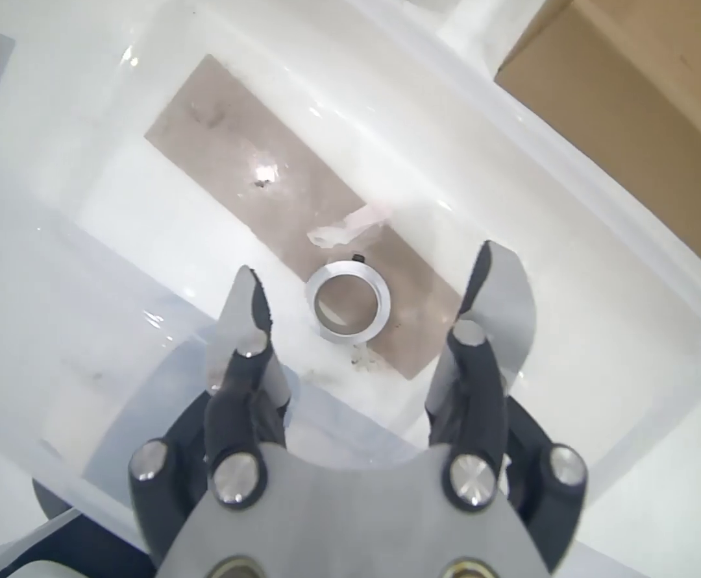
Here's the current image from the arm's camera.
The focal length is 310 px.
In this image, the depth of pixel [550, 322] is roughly 18.9 cm.
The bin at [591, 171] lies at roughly 16.6 cm from the camera.
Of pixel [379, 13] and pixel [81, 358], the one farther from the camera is pixel [81, 358].
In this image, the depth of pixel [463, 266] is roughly 18.3 cm.
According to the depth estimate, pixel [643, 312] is 18.6 cm from the camera.
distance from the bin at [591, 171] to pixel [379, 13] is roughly 14.8 cm
